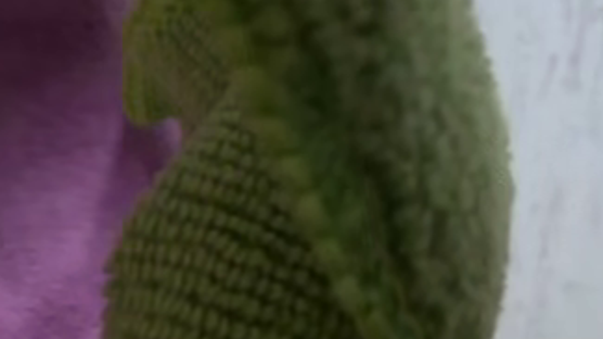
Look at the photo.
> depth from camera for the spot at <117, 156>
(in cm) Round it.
about 18 cm
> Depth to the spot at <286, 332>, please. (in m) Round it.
about 0.07 m
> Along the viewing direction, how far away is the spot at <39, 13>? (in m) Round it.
about 0.15 m
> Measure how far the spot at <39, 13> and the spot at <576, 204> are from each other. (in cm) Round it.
about 30 cm
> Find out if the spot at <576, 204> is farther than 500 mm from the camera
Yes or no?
no
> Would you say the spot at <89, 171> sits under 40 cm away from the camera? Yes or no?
yes
